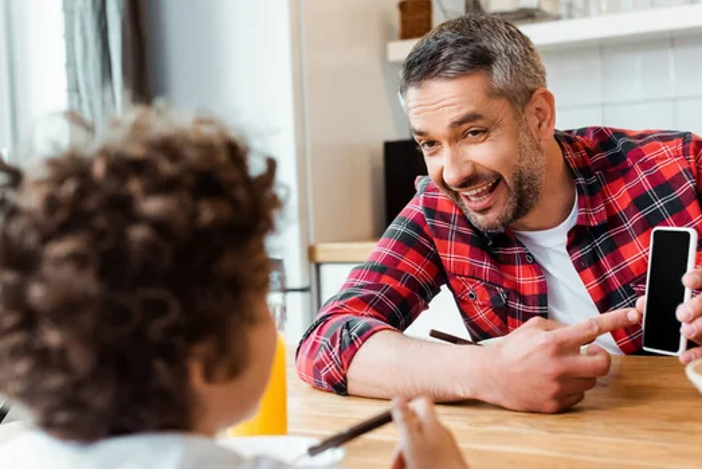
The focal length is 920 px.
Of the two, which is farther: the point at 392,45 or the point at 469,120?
the point at 392,45

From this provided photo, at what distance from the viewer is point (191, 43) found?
2839 mm

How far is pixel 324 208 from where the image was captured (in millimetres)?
2797

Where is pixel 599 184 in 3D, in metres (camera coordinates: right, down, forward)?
(0.44, -0.09, 1.65)

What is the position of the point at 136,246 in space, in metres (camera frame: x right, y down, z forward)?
(-0.12, 0.01, 0.52)

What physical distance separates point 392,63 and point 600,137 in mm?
1490

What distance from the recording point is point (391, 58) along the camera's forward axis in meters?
3.03

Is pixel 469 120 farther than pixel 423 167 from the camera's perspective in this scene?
No

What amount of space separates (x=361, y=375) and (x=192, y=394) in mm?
644

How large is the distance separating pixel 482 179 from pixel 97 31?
4.69ft

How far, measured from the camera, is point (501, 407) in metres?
1.09

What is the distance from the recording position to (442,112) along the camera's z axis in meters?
1.56

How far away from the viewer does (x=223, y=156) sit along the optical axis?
0.58 metres

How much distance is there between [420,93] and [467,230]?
255 millimetres

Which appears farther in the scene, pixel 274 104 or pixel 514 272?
pixel 274 104

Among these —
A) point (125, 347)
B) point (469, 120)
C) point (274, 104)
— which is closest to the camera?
point (125, 347)

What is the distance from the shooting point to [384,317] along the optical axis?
59.5 inches

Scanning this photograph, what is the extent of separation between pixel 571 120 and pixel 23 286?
8.81 feet

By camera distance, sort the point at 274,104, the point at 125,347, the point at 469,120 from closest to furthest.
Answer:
the point at 125,347 → the point at 469,120 → the point at 274,104

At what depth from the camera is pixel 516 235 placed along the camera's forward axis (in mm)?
1681

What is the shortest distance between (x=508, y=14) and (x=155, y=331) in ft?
8.15

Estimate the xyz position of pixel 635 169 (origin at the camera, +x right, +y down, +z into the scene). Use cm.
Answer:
(51, -11, 165)

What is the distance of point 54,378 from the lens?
539 millimetres
